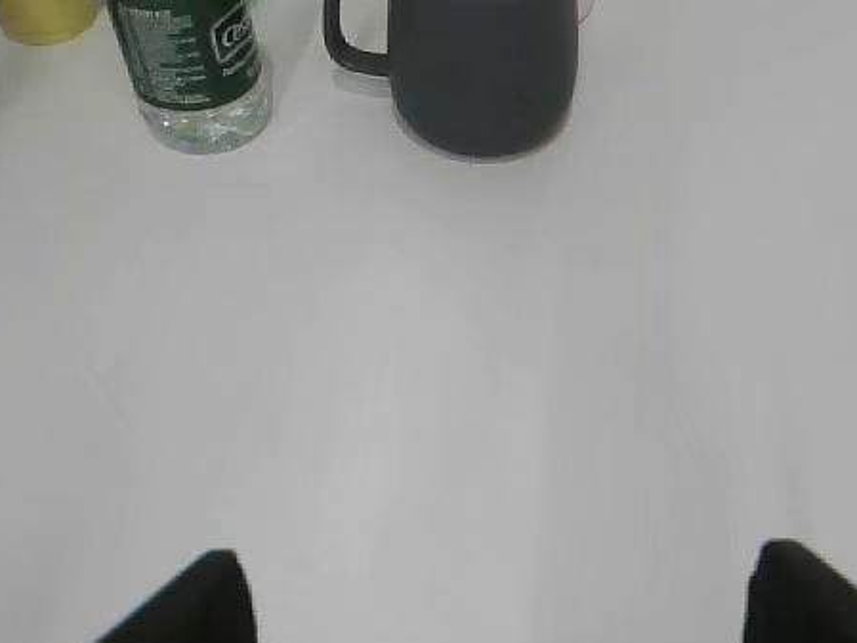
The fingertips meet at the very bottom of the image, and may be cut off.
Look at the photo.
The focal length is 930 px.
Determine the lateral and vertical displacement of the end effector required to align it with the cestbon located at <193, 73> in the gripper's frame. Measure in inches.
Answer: left 5.0, up 1.7
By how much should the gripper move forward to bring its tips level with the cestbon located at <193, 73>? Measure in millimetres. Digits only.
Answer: 331
